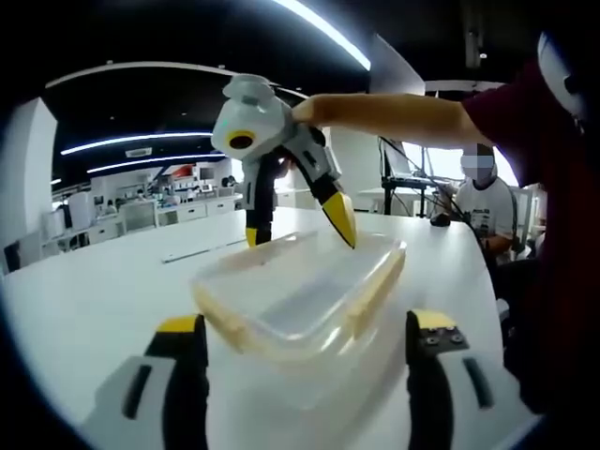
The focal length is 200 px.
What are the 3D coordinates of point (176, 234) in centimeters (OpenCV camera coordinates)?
(-48.7, 3.5, 64.7)

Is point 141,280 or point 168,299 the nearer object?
point 168,299

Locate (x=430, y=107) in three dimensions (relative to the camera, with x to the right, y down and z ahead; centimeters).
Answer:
(17.8, -16.6, 19.7)

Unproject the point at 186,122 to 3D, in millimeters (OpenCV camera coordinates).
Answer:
(-2865, -2516, 3705)

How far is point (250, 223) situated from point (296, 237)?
6.1 centimetres

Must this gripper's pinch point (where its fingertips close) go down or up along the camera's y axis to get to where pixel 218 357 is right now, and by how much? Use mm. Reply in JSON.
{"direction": "down", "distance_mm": 77}

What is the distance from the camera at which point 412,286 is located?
250 mm

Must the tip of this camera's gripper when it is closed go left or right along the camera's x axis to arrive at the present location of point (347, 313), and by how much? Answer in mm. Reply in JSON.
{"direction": "right", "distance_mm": 26}

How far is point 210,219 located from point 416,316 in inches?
38.61

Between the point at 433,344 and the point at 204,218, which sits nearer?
the point at 433,344

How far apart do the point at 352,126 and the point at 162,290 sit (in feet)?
1.293

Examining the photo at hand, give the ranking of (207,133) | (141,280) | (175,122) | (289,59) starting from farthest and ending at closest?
1. (207,133)
2. (175,122)
3. (289,59)
4. (141,280)

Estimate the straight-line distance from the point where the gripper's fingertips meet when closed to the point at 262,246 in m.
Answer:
0.104

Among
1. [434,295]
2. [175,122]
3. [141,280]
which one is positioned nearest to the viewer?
[434,295]

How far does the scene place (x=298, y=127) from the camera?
0.201 metres

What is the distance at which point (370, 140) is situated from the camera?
462.9 cm

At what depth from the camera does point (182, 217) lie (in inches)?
83.21

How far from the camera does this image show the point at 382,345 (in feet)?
0.510

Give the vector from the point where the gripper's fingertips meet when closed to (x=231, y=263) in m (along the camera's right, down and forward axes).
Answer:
(-0.067, -0.014, 0.053)

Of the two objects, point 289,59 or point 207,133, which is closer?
point 289,59

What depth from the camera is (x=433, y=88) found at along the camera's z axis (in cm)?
247.8

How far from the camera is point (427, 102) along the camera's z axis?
0.198 metres

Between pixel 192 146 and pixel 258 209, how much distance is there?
7.006 meters

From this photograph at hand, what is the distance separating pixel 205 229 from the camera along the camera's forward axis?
708 mm

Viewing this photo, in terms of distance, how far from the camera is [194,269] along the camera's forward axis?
350mm

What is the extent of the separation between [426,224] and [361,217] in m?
0.253

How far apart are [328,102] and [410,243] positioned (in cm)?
36.3
